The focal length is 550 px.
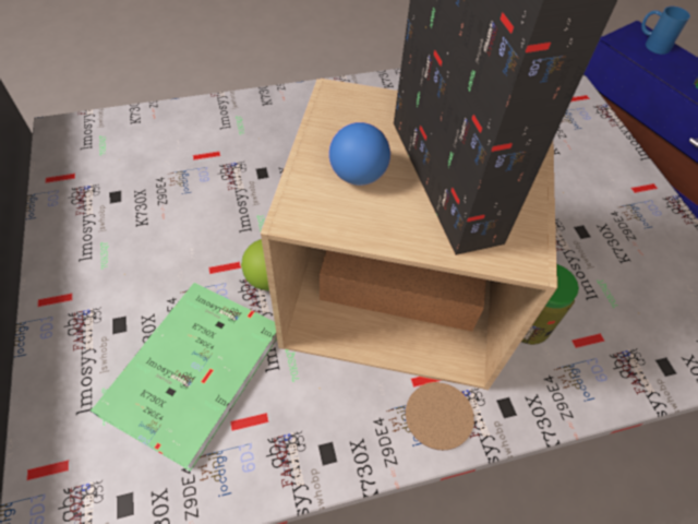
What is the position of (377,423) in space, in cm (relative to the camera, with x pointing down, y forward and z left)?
(21.6, 73.6, -3.9)

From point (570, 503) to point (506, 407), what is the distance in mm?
939

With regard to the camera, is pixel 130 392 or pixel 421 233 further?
pixel 130 392

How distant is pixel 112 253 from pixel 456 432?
0.591m

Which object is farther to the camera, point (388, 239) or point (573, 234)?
point (573, 234)

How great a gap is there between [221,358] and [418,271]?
0.301 m

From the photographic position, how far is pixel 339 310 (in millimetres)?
823

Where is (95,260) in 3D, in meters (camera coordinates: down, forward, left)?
(-0.003, 0.866, 0.401)

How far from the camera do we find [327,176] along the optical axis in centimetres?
61.5

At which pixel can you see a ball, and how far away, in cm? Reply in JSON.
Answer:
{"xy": [359, 153], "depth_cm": 55.7}

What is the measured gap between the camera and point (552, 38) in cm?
36.1

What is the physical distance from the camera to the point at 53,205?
0.925m

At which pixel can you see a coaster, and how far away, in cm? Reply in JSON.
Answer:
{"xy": [440, 416], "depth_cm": 74.0}

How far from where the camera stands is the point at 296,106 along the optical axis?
3.571ft

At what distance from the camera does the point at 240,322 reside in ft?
2.589

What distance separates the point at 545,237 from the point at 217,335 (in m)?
0.460

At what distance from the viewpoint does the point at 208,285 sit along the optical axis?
84.8 centimetres

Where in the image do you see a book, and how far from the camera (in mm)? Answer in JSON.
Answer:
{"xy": [188, 374], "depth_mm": 741}

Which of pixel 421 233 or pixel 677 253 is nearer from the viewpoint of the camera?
pixel 421 233

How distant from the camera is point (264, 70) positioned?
97.45 inches
